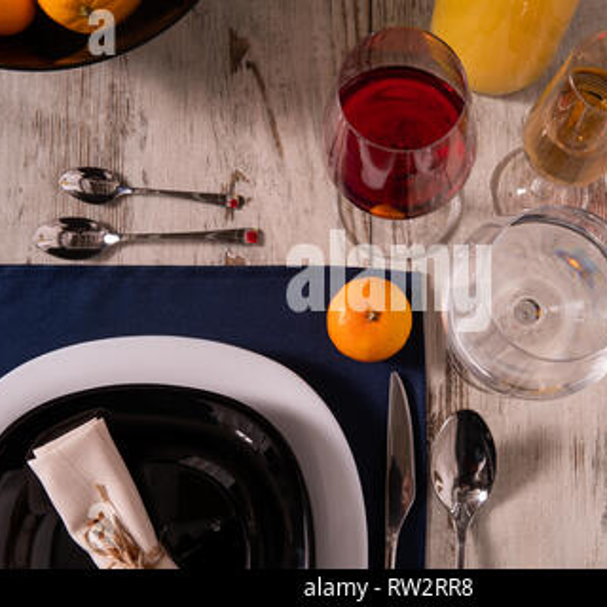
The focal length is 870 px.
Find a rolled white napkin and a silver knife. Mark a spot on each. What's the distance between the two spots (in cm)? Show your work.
Rolled white napkin: pixel (99, 499), depth ≈ 47.2 cm
Silver knife: pixel (397, 467), depth ≈ 51.7 cm
Gap across the image ≈ 16.2 cm
Depth gap = 51.7 − 47.2 = 4.5 cm
Total distance = √(gap across the image² + depth gap²) = √(16.2² + 4.5²) = 16.8 cm
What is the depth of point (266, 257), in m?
0.551
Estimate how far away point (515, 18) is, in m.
0.497
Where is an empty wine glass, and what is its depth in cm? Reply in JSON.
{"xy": [541, 302], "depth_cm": 54.1}
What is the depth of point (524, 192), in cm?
56.6
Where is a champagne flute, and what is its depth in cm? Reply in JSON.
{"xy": [579, 124], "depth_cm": 50.4}
